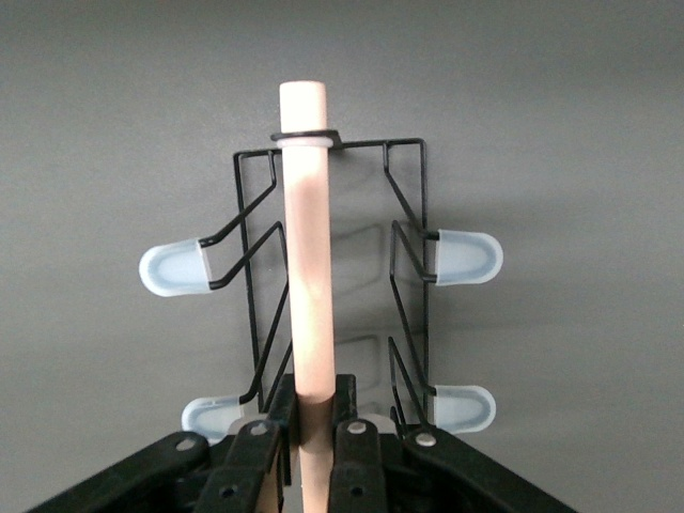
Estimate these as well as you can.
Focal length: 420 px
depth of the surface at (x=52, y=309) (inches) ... 12.6
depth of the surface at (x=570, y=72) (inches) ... 11.0
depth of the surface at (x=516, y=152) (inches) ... 11.4
